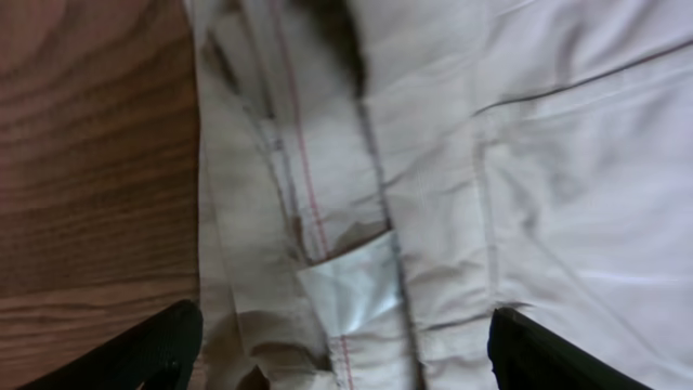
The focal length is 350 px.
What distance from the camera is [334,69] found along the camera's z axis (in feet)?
0.52

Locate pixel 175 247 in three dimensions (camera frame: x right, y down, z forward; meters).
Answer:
(-0.084, 0.025, 0.171)

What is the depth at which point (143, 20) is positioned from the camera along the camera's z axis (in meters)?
0.14

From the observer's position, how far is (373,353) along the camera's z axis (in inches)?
8.21

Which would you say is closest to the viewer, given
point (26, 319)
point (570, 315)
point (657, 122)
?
point (26, 319)

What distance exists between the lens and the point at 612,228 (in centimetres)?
20.9

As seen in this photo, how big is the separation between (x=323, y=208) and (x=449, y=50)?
96 mm

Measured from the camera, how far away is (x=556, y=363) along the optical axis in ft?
0.22

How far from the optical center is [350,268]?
19.0 centimetres

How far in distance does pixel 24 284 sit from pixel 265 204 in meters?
0.12

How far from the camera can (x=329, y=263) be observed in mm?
187

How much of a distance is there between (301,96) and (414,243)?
0.10 metres

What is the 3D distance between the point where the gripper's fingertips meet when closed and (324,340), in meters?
0.12

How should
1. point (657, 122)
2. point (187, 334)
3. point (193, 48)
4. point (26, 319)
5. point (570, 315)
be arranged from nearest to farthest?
point (187, 334)
point (193, 48)
point (26, 319)
point (657, 122)
point (570, 315)

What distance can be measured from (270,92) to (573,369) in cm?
14.3

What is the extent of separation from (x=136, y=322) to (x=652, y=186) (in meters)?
0.30

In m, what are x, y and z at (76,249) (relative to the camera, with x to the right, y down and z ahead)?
(-0.128, 0.025, 0.164)

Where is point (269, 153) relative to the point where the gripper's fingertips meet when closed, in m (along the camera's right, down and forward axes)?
(-0.036, -0.054, 0.069)

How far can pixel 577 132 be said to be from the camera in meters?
0.19

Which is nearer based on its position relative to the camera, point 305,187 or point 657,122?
point 305,187

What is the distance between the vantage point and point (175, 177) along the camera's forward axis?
0.528ft

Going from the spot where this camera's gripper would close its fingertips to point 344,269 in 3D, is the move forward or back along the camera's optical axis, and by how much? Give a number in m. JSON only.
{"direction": "forward", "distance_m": 0.095}

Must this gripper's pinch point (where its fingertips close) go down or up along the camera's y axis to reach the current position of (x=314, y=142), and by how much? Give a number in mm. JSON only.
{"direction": "up", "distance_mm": 59}

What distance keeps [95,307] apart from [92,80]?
11.0cm

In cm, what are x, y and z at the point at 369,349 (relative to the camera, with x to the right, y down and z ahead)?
(1.3, 9.1, 20.8)

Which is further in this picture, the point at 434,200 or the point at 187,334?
the point at 434,200

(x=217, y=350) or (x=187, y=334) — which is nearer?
(x=187, y=334)
